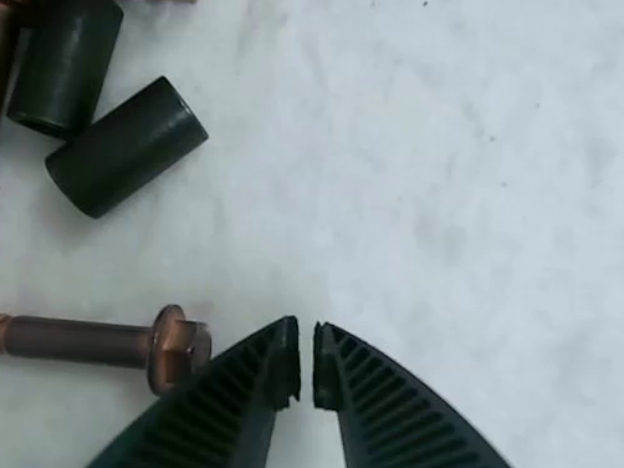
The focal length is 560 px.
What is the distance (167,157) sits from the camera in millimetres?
138

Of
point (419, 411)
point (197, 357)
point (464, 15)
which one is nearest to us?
point (419, 411)

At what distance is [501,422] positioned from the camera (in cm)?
13.4

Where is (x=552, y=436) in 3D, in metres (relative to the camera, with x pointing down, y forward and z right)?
(0.049, 0.133, 0.058)

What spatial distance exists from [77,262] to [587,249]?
0.418 ft

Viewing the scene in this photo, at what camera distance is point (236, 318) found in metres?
0.139

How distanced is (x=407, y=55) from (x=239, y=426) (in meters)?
0.102

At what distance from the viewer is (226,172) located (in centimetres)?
14.5

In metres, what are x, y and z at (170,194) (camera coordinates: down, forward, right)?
(-0.010, 0.144, -0.036)

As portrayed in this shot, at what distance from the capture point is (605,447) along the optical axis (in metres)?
0.132

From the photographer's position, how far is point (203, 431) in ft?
0.309

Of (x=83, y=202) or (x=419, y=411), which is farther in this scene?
(x=83, y=202)

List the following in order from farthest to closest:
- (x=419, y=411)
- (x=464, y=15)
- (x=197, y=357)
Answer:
1. (x=464, y=15)
2. (x=197, y=357)
3. (x=419, y=411)

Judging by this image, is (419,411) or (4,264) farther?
(4,264)

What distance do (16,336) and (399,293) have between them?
0.091m

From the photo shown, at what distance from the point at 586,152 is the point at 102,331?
0.415ft

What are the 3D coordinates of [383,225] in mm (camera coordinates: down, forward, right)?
(-2, 141, 18)

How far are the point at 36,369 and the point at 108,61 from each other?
7.9 centimetres

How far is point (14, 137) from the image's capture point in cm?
14.8

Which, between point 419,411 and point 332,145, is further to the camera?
point 332,145

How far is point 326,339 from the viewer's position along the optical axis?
119mm

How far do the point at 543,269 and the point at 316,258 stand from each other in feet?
0.187

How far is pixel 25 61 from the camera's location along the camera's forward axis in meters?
0.138
